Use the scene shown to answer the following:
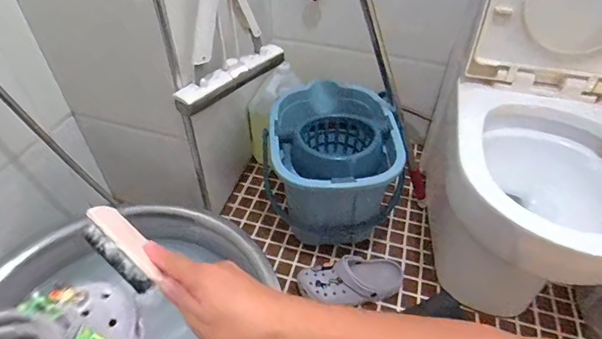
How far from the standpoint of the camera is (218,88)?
731 mm

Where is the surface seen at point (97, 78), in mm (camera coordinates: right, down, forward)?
(-446, -200, 826)

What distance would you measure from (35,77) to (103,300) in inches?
27.76

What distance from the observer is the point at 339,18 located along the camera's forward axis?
103.0 centimetres

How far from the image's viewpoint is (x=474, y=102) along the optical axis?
0.867 meters

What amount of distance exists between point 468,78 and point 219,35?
1.769 ft

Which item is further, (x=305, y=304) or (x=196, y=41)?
(x=196, y=41)

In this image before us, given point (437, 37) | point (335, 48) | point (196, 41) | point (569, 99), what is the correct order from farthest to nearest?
point (335, 48)
point (437, 37)
point (569, 99)
point (196, 41)

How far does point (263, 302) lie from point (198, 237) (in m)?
0.584

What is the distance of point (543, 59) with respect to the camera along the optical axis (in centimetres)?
82.9

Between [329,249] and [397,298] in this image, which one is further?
[329,249]

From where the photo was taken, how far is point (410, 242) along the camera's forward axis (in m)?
1.011

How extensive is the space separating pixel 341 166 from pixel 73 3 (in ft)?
2.011

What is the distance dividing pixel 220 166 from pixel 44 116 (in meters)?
0.438

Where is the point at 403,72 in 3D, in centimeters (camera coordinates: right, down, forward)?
(30.1, -28.5, 110.4)

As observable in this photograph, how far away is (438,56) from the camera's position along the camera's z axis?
0.978m

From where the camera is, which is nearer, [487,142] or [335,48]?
[487,142]

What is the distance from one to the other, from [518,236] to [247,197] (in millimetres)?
717

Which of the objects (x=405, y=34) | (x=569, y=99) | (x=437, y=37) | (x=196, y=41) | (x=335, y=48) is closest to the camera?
(x=196, y=41)

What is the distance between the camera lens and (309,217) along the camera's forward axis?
99.7cm

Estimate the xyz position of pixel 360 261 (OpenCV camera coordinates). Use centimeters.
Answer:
(14.1, 21.8, 89.5)

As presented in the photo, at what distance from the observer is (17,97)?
2.719ft

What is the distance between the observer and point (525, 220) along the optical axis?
59.6 cm
